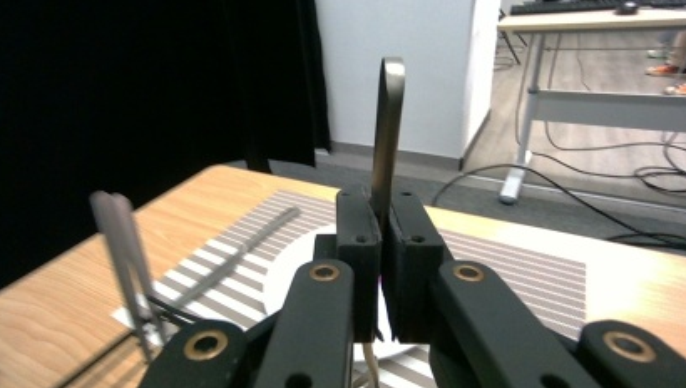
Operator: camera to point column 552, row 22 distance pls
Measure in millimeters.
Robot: The depth is 1329 millimeters.
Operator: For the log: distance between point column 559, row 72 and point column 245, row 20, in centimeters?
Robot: It's about 277.6 centimeters.
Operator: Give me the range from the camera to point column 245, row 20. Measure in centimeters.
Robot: 140.0 centimeters from the camera.
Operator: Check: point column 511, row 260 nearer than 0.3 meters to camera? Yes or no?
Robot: no
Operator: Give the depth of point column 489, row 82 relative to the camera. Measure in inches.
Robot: Looks like 85.9 inches.
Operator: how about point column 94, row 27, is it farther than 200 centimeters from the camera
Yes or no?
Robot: no
